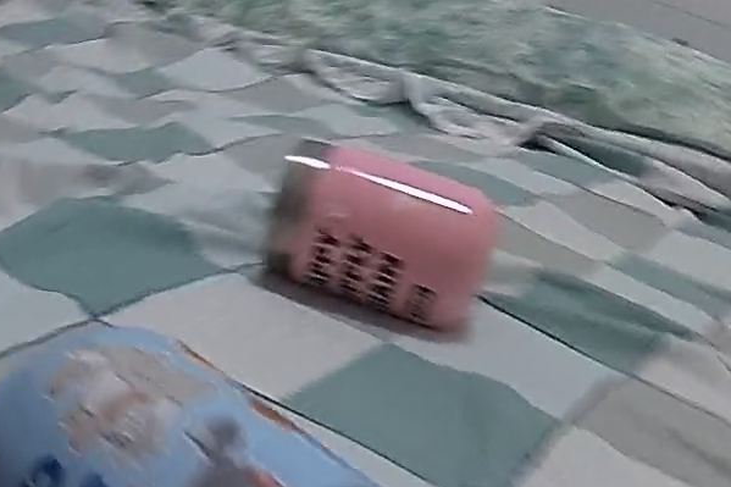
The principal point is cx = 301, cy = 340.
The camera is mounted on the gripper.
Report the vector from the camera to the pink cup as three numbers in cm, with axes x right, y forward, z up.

5.0, 46.5, 7.3

